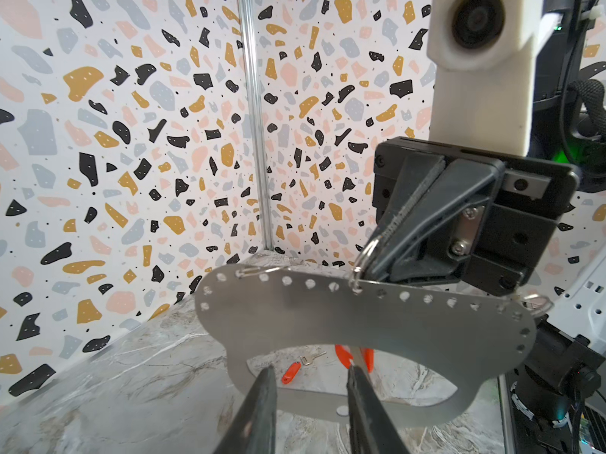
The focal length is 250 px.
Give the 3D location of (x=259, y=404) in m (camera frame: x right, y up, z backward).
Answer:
(-0.012, -0.047, -0.071)

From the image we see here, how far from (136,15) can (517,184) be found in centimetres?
74.1

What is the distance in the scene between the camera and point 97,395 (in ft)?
1.47

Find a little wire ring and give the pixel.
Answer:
(367,252)

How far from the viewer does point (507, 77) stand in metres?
0.11

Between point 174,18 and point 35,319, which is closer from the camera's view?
point 35,319

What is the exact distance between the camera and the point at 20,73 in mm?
438

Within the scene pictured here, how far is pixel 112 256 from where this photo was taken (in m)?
0.57

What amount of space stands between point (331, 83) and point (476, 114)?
2.263 feet

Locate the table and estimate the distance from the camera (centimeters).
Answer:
(131, 373), 48.5 centimeters

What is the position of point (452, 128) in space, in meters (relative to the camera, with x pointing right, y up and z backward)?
(0.087, 0.053, -0.146)

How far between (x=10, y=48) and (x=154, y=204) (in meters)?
0.31

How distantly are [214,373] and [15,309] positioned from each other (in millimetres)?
356

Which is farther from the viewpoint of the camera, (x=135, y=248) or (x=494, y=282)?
(x=135, y=248)

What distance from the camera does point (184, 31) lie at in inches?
25.59

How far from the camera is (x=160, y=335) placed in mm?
576

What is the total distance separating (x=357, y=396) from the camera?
2.93 inches

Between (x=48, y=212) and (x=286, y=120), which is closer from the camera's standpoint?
(x=48, y=212)

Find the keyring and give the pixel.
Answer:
(291, 372)

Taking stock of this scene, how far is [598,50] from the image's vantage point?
0.47 meters
